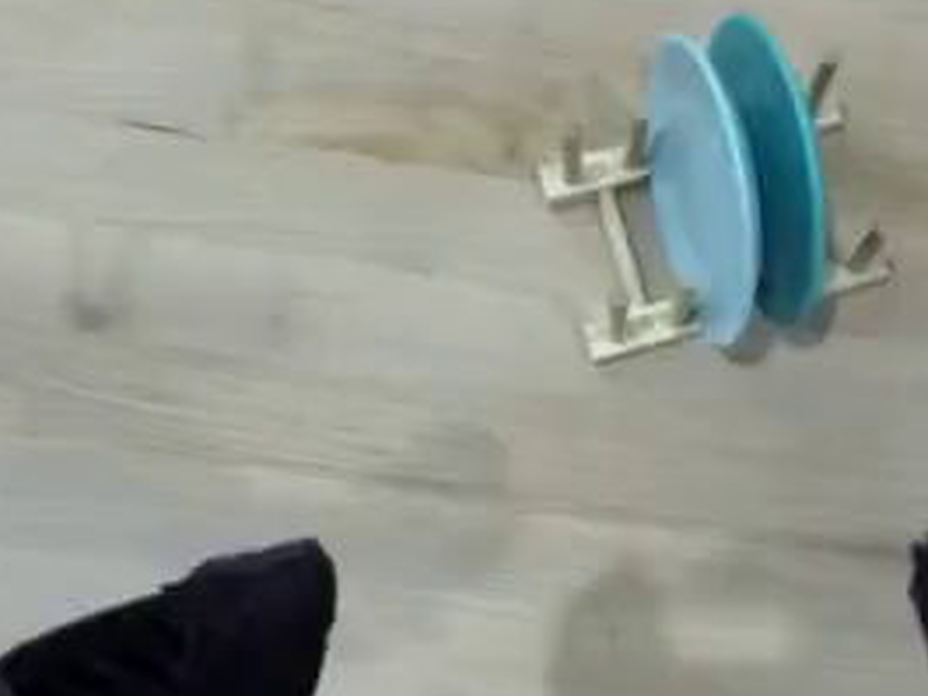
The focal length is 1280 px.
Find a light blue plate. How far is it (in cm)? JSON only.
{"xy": [705, 169], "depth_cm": 46.0}
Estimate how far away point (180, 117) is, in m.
0.54
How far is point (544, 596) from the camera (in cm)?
52.2
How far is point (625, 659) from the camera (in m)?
0.52
